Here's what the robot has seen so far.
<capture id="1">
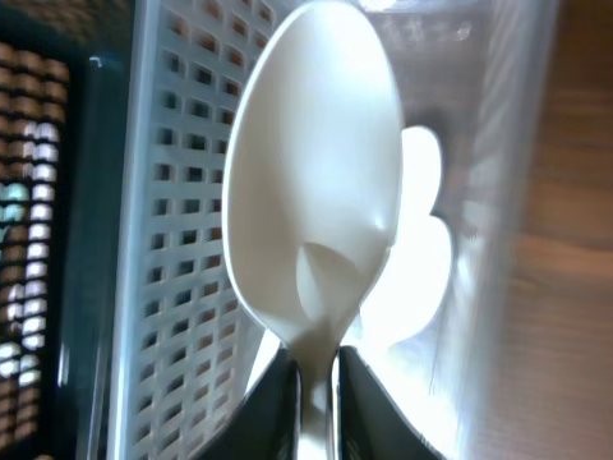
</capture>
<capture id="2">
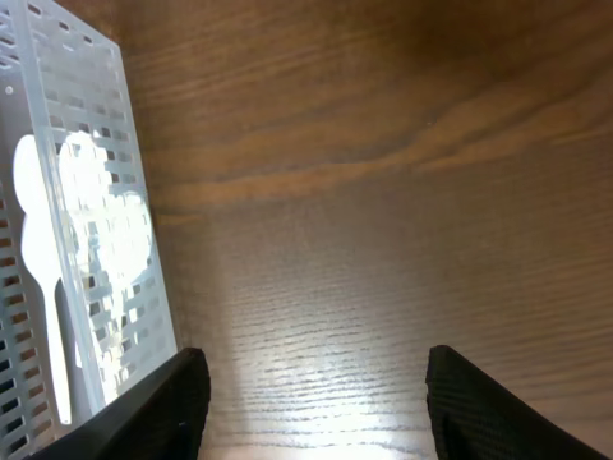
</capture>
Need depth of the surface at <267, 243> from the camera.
11 inches
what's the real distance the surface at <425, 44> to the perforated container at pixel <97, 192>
8 inches
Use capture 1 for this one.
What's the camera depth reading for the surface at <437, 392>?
8 inches
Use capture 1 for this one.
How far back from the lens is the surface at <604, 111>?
6 inches
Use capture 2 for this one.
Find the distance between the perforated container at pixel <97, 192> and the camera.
9 inches
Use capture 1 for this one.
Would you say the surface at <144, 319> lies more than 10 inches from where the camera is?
No
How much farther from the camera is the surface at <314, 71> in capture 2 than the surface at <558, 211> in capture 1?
3 inches
